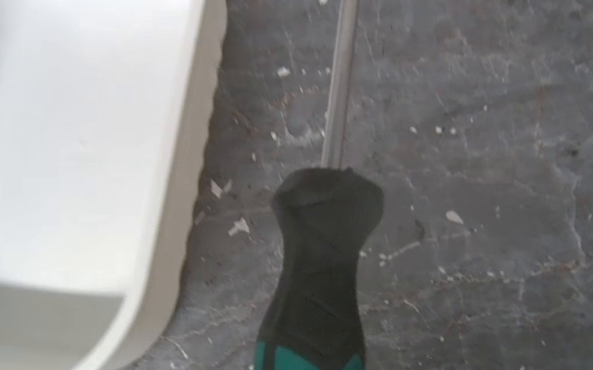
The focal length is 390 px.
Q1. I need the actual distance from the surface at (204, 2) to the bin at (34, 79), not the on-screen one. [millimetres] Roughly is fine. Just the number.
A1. 136

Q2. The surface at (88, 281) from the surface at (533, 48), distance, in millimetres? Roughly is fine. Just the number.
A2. 271

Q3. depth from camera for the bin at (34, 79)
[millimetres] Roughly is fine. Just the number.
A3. 245

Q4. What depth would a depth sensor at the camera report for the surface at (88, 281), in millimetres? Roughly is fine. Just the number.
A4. 201

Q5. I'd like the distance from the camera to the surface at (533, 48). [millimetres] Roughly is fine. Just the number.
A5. 232

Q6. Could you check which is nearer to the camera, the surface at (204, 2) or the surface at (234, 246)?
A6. surface at (204, 2)

